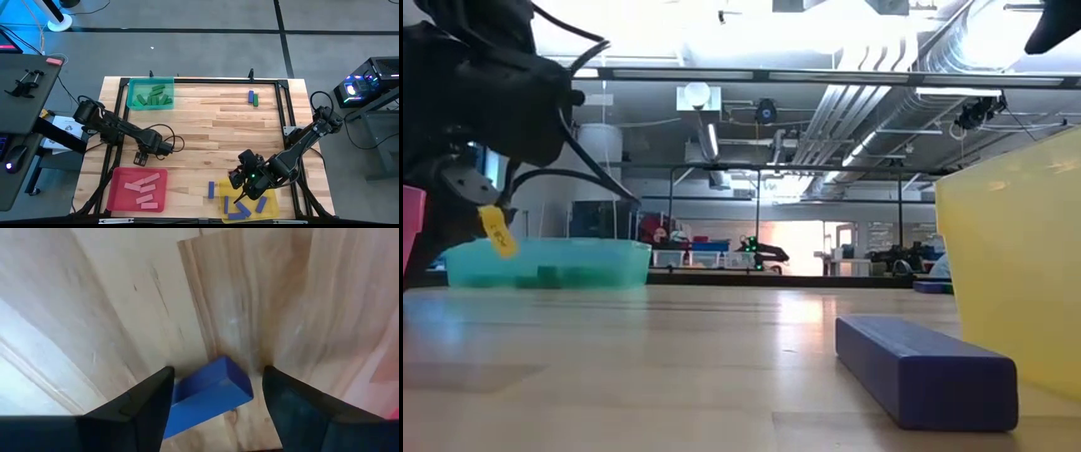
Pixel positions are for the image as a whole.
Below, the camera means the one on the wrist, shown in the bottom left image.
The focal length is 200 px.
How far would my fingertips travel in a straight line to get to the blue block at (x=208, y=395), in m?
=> 0.017 m
